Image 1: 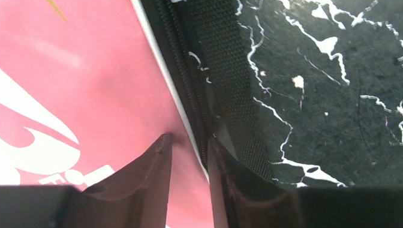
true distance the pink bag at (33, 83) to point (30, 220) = 13 cm
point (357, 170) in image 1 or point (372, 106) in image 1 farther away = Point (357, 170) in image 1
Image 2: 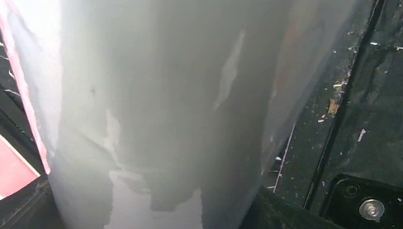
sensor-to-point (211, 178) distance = 7 cm
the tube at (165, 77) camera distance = 5 cm
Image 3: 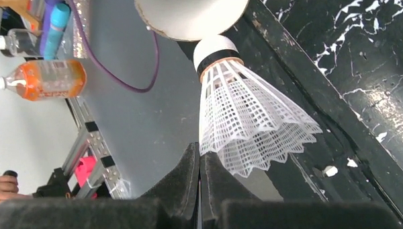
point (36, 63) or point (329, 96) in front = Point (329, 96)
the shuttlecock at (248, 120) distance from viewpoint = 14 cm
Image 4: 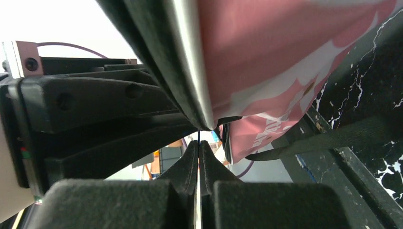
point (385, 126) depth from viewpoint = 20 cm
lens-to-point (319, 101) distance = 29 cm
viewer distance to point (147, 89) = 11 cm
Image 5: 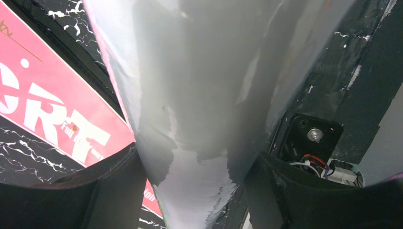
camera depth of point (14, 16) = 32 cm
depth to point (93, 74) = 34 cm
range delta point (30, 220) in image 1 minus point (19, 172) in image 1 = -14 cm
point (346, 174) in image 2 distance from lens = 34 cm
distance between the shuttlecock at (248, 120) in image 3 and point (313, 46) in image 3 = 26 cm
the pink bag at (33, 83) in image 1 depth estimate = 13 cm
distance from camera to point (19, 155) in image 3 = 211 cm
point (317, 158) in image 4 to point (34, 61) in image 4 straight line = 35 cm
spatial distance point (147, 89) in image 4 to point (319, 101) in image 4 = 26 cm
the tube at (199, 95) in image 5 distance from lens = 6 cm
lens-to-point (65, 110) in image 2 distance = 6 cm
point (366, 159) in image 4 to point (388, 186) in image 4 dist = 3 cm
